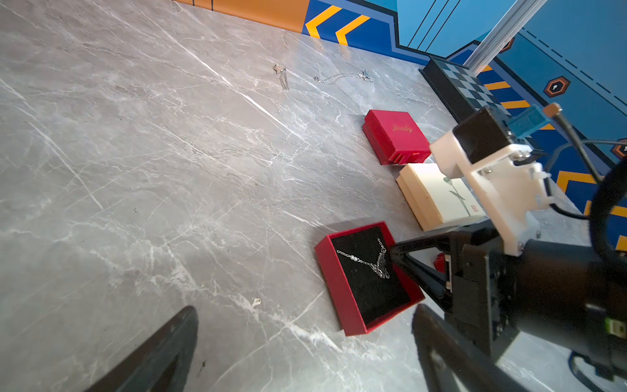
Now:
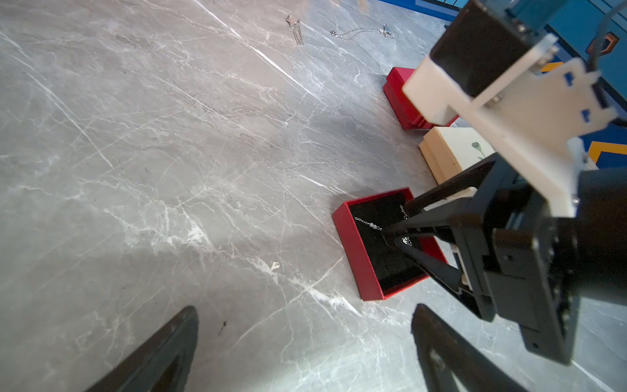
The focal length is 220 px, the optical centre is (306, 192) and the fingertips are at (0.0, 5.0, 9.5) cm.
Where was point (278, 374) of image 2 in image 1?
out of view
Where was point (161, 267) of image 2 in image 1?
[144, 307]
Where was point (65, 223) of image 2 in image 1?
[51, 266]
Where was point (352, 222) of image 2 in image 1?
[334, 254]
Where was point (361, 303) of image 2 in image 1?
[341, 338]
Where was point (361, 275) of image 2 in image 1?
[342, 308]
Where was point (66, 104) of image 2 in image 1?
[63, 150]
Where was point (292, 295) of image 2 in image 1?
[272, 332]
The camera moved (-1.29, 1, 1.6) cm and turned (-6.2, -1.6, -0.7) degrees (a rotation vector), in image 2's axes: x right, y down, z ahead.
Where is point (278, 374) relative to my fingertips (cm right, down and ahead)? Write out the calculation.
In image 1: out of view, so can't triangulate
Depth by eye ~ 15.9 cm
Right of the camera ~ -2.0 cm
Down from the camera ~ 12.4 cm
Offset = (right, down, depth) - fingertips = (-2.0, 12.4, 15.9) - (0.0, 5.0, 9.5) = (-2.0, 7.4, 6.4) cm
Between the fingers? no
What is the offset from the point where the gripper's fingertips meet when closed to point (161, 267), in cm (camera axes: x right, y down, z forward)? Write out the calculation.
In image 1: (144, 307)
Lens distortion: small
With the camera's turn undone = (144, 307) rotated by (6.2, 1.6, 0.7) degrees = (159, 275)
Disparity in y = 275 - 267 = 8 px, too small to triangulate
Depth by eye ~ 16.5 cm
Right of the camera ~ -10.9 cm
Down from the camera ~ 5.3 cm
Offset = (right, down, depth) - fingertips = (-10.9, 5.3, 16.5) - (0.0, 5.0, 9.5) = (-10.9, 0.3, 7.0) cm
Between the fingers? no
